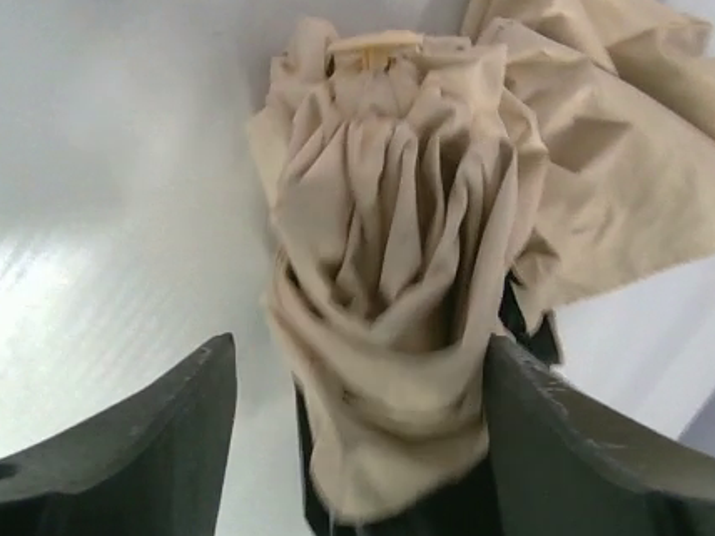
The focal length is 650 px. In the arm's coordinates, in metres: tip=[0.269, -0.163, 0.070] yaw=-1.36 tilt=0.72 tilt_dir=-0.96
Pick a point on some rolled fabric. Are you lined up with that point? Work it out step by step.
Rolled fabric: at (396, 254)
Where the gripper would land if it went straight down: (227, 236)
Error right in the picture: about 0.010 m
Error up in the picture: about 0.021 m (as if seen from straight overhead; perspective puts the point's pixel below the landing spot)
Picture right, in the arm's axes = (cos(yaw), sin(yaw)) = (cos(-1.36), sin(-1.36)) = (0.209, -0.978)
Picture up, in the arm's axes = (-sin(yaw), cos(yaw)) = (0.978, 0.209)
Move = error right * picture right + error up * picture up = 0.010 * (0.209, -0.978) + 0.021 * (0.978, 0.209) = (0.023, -0.005) m
Goal = tip + move = (0.269, -0.163) + (0.023, -0.005) = (0.292, -0.168) m
Distance to move = sqrt(0.023^2 + (-0.005)^2) = 0.024 m
Lined up (within 0.02 m)? 0.024 >= 0.02, so no
